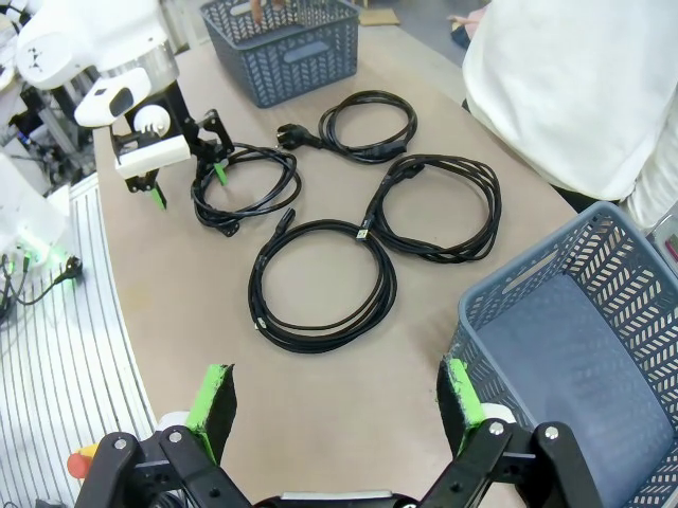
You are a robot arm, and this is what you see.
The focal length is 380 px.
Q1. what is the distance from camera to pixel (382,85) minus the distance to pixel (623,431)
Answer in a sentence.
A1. The depth gap between pixel (623,431) and the farther pixel (382,85) is 31.5 cm.

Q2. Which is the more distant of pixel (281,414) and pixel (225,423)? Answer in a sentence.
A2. Of the pair pixel (281,414) and pixel (225,423), the one farther out is pixel (281,414).

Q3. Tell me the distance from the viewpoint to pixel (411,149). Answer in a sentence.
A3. Measured from the camera, pixel (411,149) is 54.0 cm away.

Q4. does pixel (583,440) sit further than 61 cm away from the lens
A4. no

